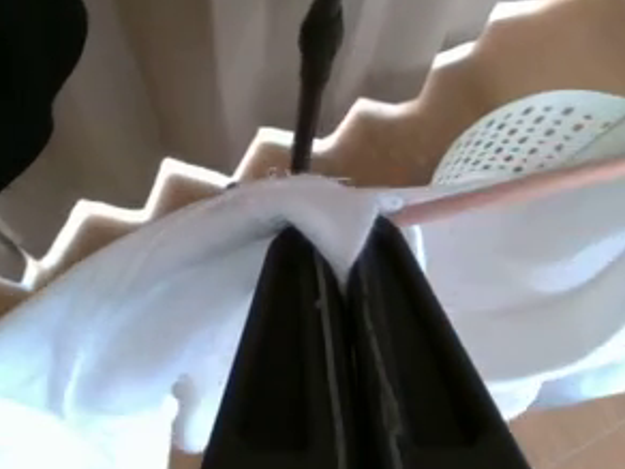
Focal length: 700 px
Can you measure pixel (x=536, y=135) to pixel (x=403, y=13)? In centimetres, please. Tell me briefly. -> roughly 31cm
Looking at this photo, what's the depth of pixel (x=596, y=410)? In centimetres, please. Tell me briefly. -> It's roughly 129cm from the lens.
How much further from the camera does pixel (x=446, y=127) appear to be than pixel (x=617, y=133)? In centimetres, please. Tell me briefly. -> About 26cm further away.
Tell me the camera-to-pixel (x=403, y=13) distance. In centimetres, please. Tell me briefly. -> Roughly 110cm.
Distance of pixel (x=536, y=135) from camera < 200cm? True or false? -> true
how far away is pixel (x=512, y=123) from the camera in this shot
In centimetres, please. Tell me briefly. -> Looks like 116cm.
